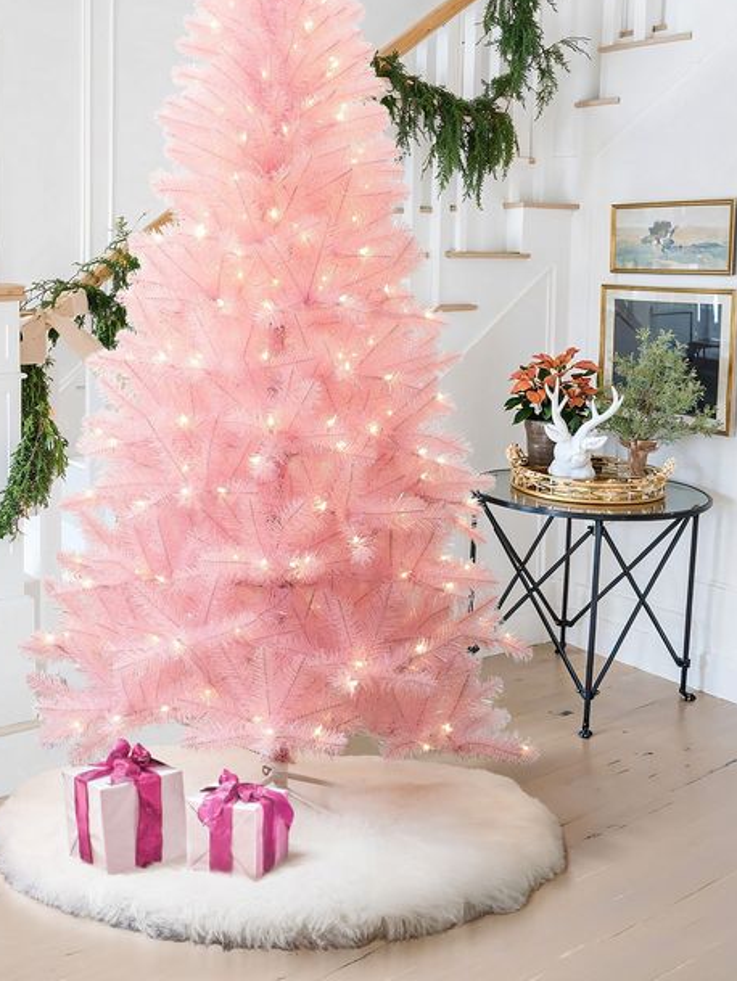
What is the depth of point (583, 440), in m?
3.434
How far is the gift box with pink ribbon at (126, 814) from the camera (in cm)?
247.1
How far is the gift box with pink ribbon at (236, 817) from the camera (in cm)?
242.8
